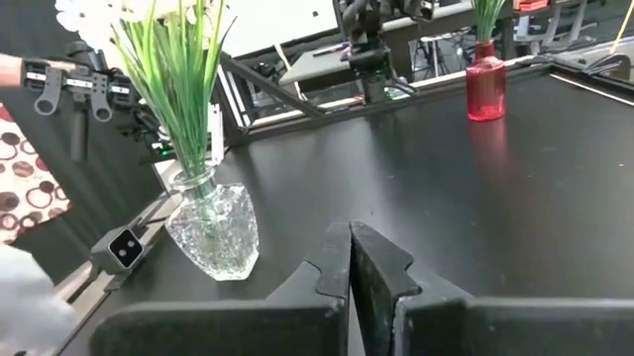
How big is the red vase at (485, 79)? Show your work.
True size ≈ 12.3 cm
Opposite edges: (484, 44), (487, 120)
Size in pixels = √((487 - 484)² + (120 - 44)²) = 76 px
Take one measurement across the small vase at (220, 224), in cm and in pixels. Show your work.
True size ≈ 9.0 cm
Opposite edges: (165, 224), (256, 224)
Size in pixels = 256 - 165 = 91 px
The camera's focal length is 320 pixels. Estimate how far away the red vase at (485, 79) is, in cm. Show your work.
Distance = focal length · true size / size in pixels = 320 · 12.3 / 76 = 51.8 cm
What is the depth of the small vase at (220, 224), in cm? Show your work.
Distance = focal length · true size / size in pixels = 320 · 9.0 / 91 = 31.6 cm
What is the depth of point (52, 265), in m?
1.99
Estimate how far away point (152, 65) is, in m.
0.24
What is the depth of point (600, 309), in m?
0.04
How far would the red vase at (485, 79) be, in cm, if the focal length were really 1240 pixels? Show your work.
Distance = focal length · true size / size in pixels = 1240 · 12.3 / 76 = 200.7 cm
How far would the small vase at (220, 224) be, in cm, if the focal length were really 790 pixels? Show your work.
Distance = focal length · true size / size in pixels = 790 · 9.0 / 91 = 78.1 cm
